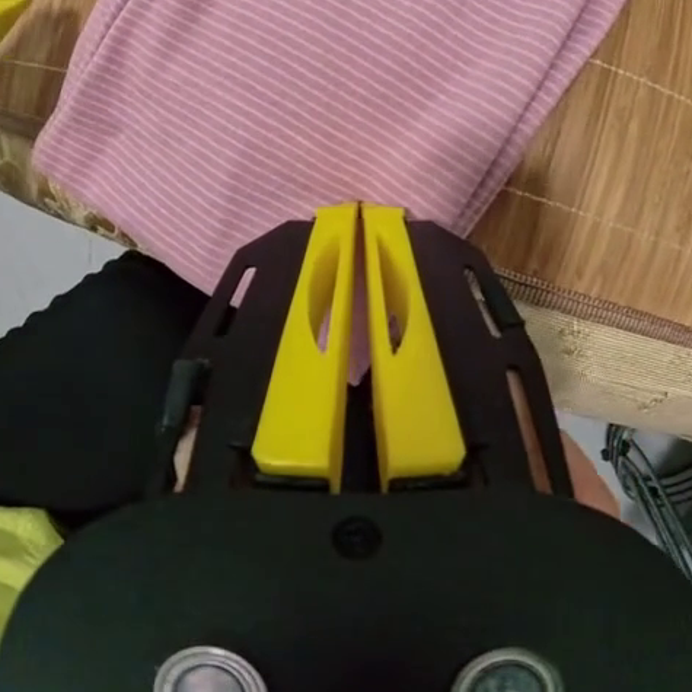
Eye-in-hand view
Point (456, 16) sits sixteen centimetres from the camera.
In this photo, of point (571, 12) and point (573, 242), the more distant one is point (573, 242).
The real-world distance between point (653, 297) and point (638, 244) is approximately four centimetres.
The distance between the camera and point (152, 146) comes out to twenty-two centimetres.
From the viewpoint of this photo, point (653, 297) is twenty-two centimetres away.
Point (152, 146) lies at a distance from point (487, 70) of about twenty centimetres.
Point (487, 70) sits sixteen centimetres from the camera.
The estimated depth of point (638, 244) from the camera is twenty-one centimetres.
